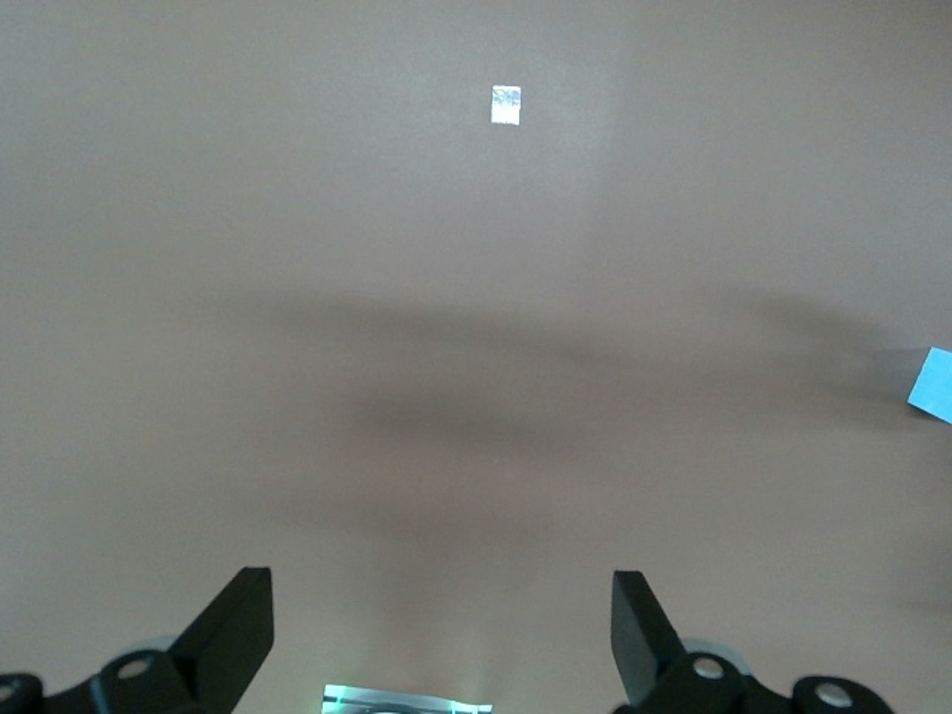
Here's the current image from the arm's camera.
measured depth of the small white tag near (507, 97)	19.4 in
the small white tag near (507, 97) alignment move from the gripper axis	right 1.3 in, up 10.3 in
